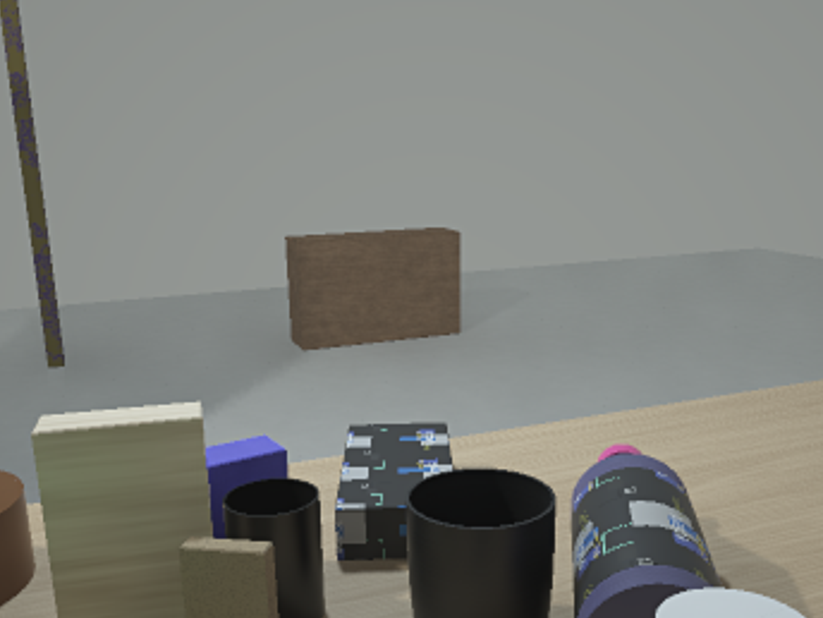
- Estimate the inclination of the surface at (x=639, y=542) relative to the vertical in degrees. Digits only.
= 80
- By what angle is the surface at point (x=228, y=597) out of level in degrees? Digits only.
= 90
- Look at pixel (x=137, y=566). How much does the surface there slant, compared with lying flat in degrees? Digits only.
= 90
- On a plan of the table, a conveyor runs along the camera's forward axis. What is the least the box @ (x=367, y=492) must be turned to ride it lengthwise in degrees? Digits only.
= 0
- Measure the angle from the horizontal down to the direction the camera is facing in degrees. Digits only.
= 11
